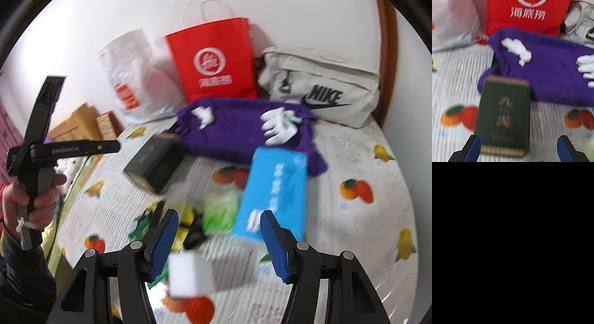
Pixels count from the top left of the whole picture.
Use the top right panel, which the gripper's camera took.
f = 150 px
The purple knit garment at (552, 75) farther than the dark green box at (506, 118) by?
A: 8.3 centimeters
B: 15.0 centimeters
B
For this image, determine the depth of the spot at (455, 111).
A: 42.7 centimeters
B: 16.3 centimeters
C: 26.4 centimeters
C
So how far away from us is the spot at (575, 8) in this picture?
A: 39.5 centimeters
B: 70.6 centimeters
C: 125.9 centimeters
A
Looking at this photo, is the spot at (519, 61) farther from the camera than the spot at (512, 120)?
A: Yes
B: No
A
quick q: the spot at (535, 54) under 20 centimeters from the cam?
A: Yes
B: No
B
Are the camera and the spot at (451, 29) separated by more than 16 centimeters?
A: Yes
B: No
A
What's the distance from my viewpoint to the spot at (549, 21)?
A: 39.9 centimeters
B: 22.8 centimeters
A
